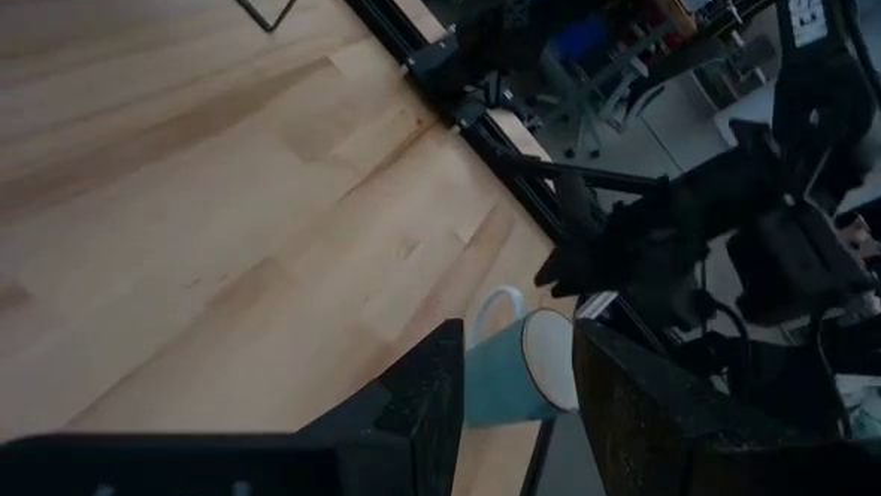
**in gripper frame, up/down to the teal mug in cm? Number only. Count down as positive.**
+17

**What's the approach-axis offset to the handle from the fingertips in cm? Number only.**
40

